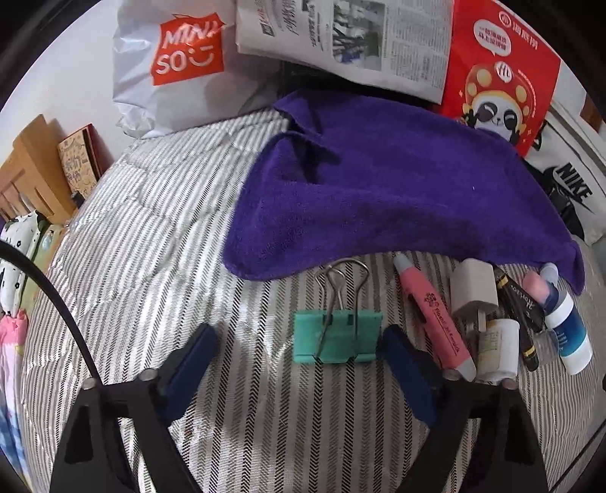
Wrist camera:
What distance is the green binder clip at <338, 336> from the camera at?
1) 10.5 centimeters
2) 14.8 centimeters
1)
How far is the spot at pixel <412, 278> from where the picture was taken?
1) 5.6 centimeters
2) 12.2 centimeters
3) 26.7 centimeters
2)
For this image, determine the depth of the spot at pixel <388, 154>.
1) 65.0 centimeters
2) 36.1 centimeters
3) 20.1 centimeters
3)
Measure the spot at pixel <395, 88> to the green binder clip at <338, 336>, straight line.
1) 14.2 centimeters
2) 7.1 centimeters
3) 28.4 centimeters
4) 3.5 centimeters
3)
Would you say the spot at pixel <244, 448> or the spot at pixel <440, 217> is farther from the camera?
1) the spot at pixel <244, 448>
2) the spot at pixel <440, 217>
2)
How long would a straight line from the spot at pixel <394, 181> to the spot at pixel <412, 278> be?
1) 45.8 centimeters
2) 20.9 centimeters
3) 9.6 centimeters
3)
